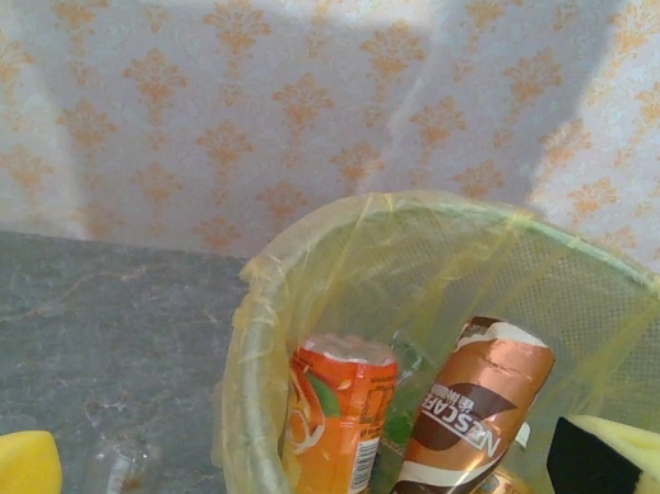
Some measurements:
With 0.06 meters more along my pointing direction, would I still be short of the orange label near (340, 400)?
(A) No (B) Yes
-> (B)
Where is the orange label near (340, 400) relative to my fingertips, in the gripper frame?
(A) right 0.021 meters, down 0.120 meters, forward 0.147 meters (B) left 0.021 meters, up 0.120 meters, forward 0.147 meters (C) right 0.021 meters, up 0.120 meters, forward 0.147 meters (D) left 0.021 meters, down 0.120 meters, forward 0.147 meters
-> (A)
